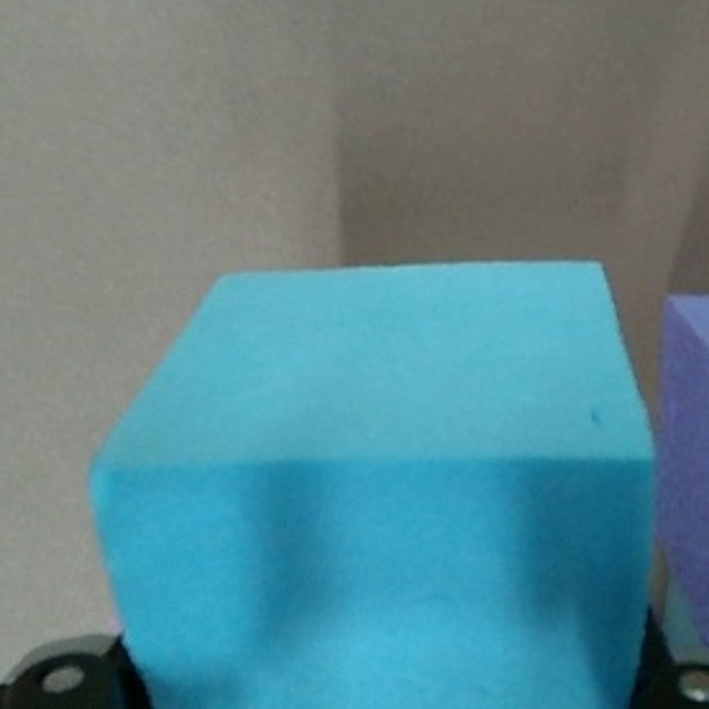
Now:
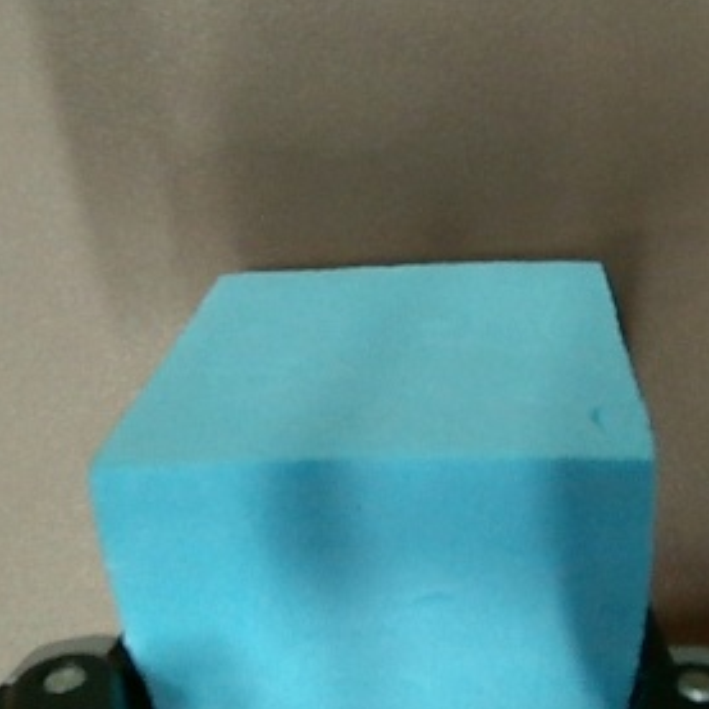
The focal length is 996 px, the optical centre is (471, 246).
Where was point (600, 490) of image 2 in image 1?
moved
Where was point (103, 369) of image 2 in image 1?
[31, 430]
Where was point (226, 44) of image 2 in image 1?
[152, 197]
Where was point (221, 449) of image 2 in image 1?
moved
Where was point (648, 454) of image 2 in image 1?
moved
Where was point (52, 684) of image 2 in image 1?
on the gripper
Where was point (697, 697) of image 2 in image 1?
on the gripper
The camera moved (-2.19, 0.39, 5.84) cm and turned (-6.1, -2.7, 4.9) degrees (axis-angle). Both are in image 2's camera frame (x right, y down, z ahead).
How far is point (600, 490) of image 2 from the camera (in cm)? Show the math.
Match in image 1: it moved, so can't triangulate
Estimated depth ≈ 10.5 cm
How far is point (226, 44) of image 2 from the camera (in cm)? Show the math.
Match in image 1: (152, 197)
Lens distortion: small
Corrected for the turn = (152, 197) rotated by (6.1, 2.7, -4.9) degrees = (193, 117)
Disparity in y = 117 - 44 = 73 px
Pixels from centre = 117 - 246 = -129 px
Depth = (focal length · move down - pixels from centre · move ahead) / disparity = (996 · 0.39 - (-129) · 5.84) / 73 = (388.44 - (-753.36)) / 73 = 1141.8 / 73 = 15.6 cm
